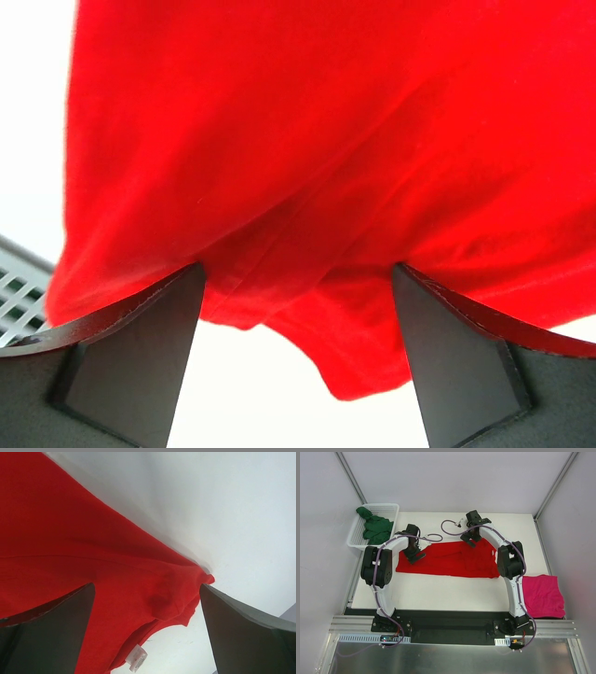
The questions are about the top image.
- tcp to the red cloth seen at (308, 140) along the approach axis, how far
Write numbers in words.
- eleven millimetres
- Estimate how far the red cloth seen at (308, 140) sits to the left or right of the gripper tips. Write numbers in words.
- four millimetres right
